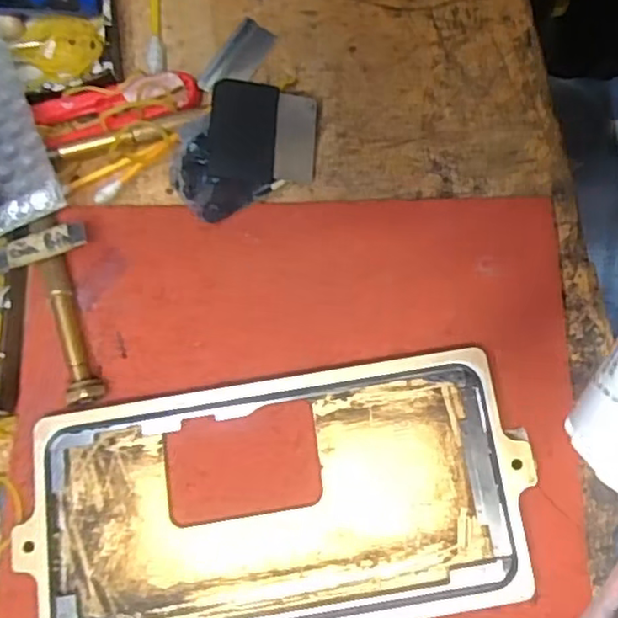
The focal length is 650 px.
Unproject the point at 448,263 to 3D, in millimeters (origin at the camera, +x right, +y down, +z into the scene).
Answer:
(53, -17, 241)

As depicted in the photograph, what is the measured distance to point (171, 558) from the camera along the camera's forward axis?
8.97 inches

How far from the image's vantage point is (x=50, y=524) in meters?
0.23

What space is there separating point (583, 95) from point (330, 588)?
32.9cm

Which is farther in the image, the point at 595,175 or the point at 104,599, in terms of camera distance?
the point at 595,175

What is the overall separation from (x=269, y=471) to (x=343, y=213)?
10.0 cm

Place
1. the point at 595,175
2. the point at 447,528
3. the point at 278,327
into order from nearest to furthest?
the point at 447,528 → the point at 278,327 → the point at 595,175

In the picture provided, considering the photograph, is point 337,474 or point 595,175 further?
point 595,175

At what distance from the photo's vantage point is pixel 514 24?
265 mm

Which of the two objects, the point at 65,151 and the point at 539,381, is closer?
the point at 539,381

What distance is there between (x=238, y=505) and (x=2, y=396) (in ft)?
0.30

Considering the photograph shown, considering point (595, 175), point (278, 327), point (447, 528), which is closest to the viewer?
point (447, 528)

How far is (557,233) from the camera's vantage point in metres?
0.24

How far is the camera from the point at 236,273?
248 millimetres

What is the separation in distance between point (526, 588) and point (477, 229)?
0.13 m

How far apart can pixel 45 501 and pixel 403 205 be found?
0.543 ft

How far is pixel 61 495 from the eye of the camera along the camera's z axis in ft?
0.77

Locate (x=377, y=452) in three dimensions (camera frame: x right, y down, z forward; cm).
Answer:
(2.5, 5.0, 22.8)

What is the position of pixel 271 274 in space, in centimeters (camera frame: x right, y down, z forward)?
(-1.4, -1.3, 24.7)

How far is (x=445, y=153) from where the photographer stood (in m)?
0.26

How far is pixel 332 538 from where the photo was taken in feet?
0.73

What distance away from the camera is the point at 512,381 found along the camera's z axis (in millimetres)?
230

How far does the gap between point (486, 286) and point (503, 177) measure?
48 millimetres
